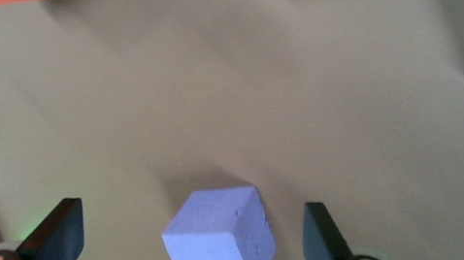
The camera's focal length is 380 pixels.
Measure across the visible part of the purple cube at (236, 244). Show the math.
Physical size: about 8.7 cm
Endpoints: (168, 252), (275, 241)
Size in the image = sqrt((275 - 168)^2 + (252 - 241)^2) = 108 px
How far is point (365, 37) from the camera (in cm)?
24.0
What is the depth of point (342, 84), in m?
0.254
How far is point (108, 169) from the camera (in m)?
0.360
